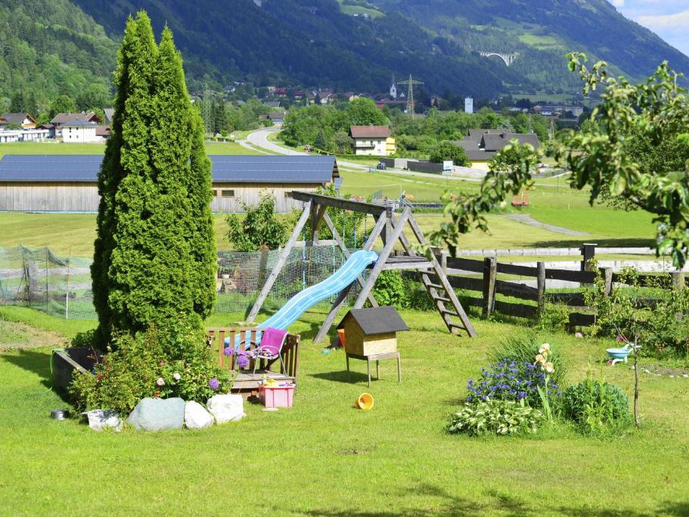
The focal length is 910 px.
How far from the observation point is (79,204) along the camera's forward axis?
6279 centimetres

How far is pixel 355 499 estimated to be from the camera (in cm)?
895

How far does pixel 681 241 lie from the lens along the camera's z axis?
16.5 feet

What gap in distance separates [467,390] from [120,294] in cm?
545

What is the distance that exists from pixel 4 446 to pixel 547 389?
6854mm

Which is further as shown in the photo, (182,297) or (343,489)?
(182,297)

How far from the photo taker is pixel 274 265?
82.5 ft

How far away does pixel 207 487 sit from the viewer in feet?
30.7

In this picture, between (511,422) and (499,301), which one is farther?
(499,301)

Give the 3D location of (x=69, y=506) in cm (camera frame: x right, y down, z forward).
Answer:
(-263, 237, 872)

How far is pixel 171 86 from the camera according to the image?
581 inches

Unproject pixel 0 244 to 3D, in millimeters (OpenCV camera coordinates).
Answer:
(-17069, -712, 45070)

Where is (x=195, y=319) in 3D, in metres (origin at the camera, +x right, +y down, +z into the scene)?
(-2.36, 0.96, 14.39)

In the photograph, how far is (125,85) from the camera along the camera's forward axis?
48.7 ft

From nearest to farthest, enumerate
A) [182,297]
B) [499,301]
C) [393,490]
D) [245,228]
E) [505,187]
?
[505,187], [393,490], [182,297], [499,301], [245,228]

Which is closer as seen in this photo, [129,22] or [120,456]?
[120,456]

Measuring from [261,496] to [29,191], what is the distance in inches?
2296

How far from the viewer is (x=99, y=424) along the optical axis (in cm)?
1193

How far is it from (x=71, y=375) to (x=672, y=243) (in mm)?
10915

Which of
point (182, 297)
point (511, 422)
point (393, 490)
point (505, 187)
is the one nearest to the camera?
point (505, 187)

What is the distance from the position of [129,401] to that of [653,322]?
9.83m

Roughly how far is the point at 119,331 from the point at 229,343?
6.96 ft

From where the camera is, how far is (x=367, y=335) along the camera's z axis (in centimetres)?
1490
